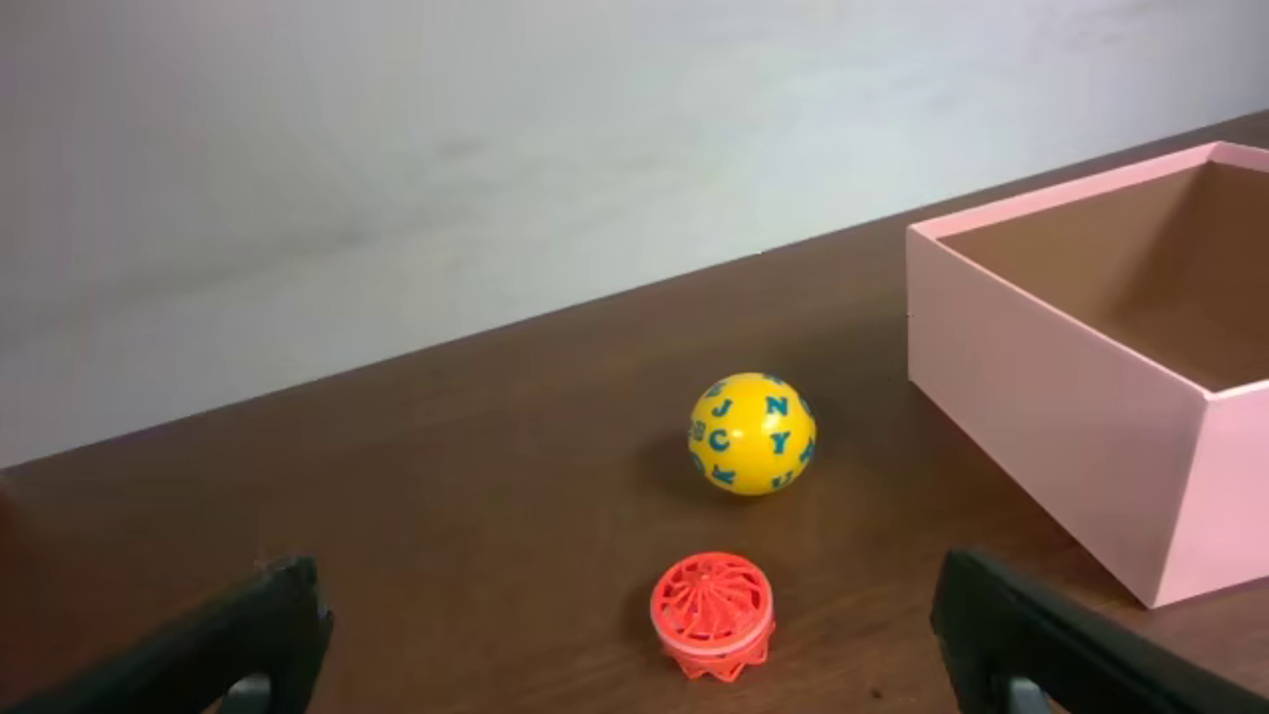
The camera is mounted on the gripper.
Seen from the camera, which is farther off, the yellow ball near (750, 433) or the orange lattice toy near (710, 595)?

The yellow ball.

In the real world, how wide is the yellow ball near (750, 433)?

6.4 cm.

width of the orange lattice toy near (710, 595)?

5.1 cm.

